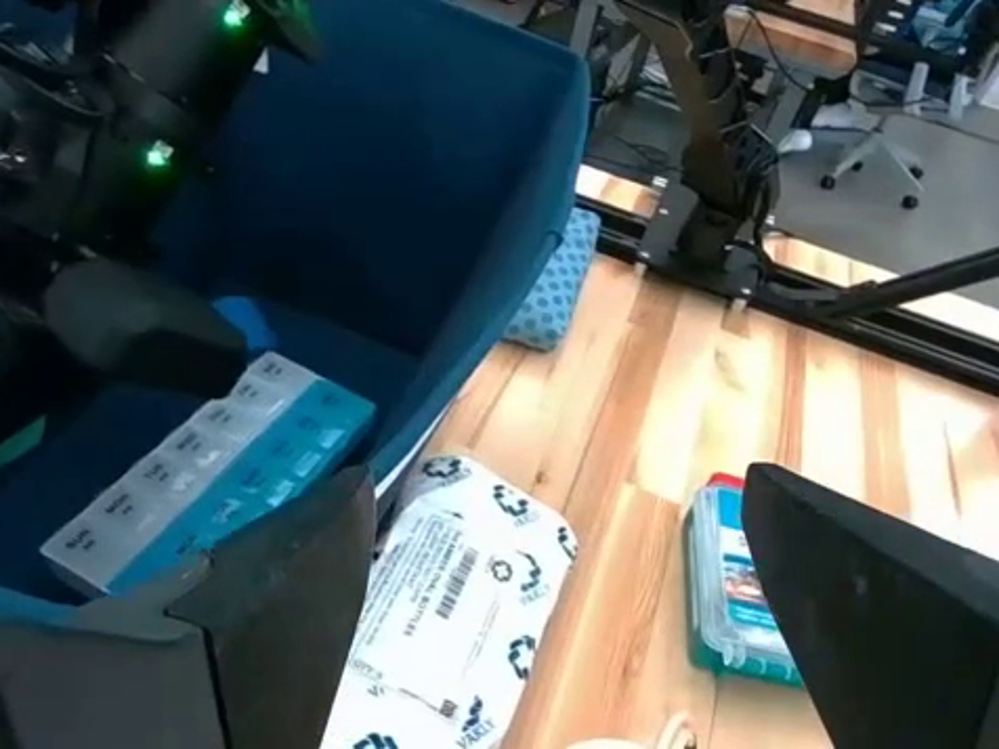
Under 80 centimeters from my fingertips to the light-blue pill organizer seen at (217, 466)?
yes
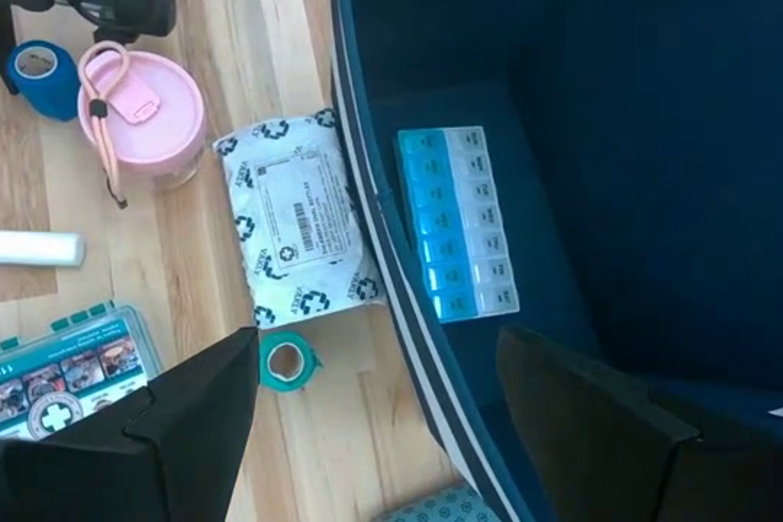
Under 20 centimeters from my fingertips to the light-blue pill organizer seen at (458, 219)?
no
